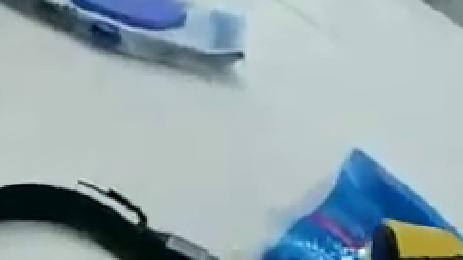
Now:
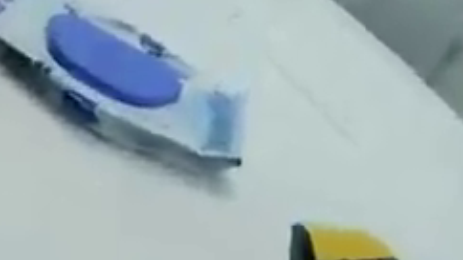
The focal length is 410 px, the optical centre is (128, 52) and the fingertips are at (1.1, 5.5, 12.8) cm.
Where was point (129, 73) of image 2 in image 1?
[140, 8]
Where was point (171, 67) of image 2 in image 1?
[175, 1]
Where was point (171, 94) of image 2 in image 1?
[178, 19]
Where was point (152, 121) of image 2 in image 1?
[166, 36]
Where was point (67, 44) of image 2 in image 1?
out of view
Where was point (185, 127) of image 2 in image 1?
[194, 38]
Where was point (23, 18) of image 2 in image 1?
out of view
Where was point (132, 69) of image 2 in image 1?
[143, 5]
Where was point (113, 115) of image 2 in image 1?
[134, 33]
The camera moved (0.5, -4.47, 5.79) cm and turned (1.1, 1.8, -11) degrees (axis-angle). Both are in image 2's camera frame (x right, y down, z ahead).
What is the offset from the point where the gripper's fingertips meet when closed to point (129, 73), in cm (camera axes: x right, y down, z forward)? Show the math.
Match in image 1: (140, 8)
Lens distortion: small
With the camera's turn undone = (140, 8) rotated by (-1.1, -1.8, 11) degrees = (135, 18)
Disparity in y = 18 - 73 = -55 px
Pixels from centre = 18 - 52 = -34 px
Depth = (focal length · move down - pixels from centre · move ahead) / disparity = (410 · (-4.47) - (-34) · 5.79) / (-55) = (-1832.7 - (-196.86)) / (-55) = -1635.84 / (-55) = 29.7 cm
Right of the camera = (x - centre x) · depth / focal length = (129 - 128) · 29.7 / 410 = 0.1 cm
Down from the camera = (y - centre y) · depth / focal length = (73 - 52) · 29.7 / 410 = 1.5 cm
From the fingertips = (right, down, depth) - fingertips = (0.1, 1.5, 29.7) - (1.1, 5.5, 12.8) = (-1.0, -4.0, 16.9) cm
Between the fingers? no
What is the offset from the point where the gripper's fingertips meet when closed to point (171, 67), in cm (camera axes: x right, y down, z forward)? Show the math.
Match in image 1: (175, 1)
Lens distortion: small
With the camera's turn undone = (175, 1) rotated by (-1.1, -1.8, 11) degrees = (170, 18)
Disparity in y = 18 - 67 = -49 px
Pixels from centre = 18 - 52 = -34 px
Depth = (focal length · move down - pixels from centre · move ahead) / disparity = (410 · (-4.47) - (-34) · 5.79) / (-49) = (-1832.7 - (-196.86)) / (-49) = -1635.84 / (-49) = 33.4 cm
Right of the camera = (x - centre x) · depth / focal length = (171 - 128) · 33.4 / 410 = 3.5 cm
Down from the camera = (y - centre y) · depth / focal length = (67 - 52) · 33.4 / 410 = 1.2 cm
From the fingertips = (right, down, depth) - fingertips = (3.5, 1.2, 33.4) - (1.1, 5.5, 12.8) = (2.4, -4.3, 20.6) cm
Between the fingers? no
